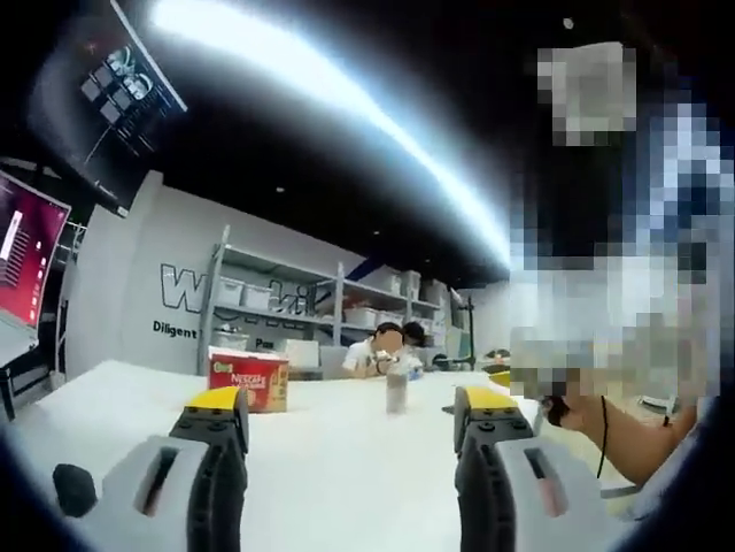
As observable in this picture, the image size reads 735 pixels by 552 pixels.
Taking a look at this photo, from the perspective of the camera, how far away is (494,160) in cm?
201.2

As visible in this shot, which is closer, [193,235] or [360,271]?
[193,235]

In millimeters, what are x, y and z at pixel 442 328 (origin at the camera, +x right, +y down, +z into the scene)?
(1710, 1019, 4790)

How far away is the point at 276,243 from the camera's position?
3170 mm

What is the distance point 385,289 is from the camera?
12.953 feet

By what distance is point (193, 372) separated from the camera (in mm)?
2098

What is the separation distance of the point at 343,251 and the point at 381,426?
11.794 ft

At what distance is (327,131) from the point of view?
188.4 centimetres

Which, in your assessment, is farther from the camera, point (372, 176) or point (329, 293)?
point (329, 293)

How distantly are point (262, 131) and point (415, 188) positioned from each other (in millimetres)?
1754

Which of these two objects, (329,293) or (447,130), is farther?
(329,293)

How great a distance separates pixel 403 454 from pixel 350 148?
2352 mm

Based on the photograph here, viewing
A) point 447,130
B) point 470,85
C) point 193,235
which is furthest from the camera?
point 193,235

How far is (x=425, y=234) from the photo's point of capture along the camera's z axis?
3.536m

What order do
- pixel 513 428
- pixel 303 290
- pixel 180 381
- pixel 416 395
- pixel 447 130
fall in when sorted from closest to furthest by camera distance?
1. pixel 513 428
2. pixel 180 381
3. pixel 416 395
4. pixel 447 130
5. pixel 303 290

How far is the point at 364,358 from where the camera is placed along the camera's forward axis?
1.792 m

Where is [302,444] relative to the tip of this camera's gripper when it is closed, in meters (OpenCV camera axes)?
(-0.122, 0.304, 0.300)

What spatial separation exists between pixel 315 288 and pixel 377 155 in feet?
6.700

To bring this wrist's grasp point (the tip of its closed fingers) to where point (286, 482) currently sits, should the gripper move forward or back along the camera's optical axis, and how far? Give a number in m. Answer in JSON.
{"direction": "forward", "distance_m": 0.137}

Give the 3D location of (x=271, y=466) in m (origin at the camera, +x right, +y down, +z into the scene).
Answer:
(-0.152, 0.319, 0.303)

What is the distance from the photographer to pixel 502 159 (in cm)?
197.5

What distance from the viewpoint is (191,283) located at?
89.32 inches

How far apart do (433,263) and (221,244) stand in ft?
12.082

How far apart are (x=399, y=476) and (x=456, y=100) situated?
223.5 centimetres

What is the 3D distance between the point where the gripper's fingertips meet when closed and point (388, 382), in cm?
71.7

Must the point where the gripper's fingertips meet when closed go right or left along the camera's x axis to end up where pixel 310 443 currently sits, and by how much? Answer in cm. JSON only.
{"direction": "left", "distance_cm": 10.7}

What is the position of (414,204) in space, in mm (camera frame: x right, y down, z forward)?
(667, -937, 2885)
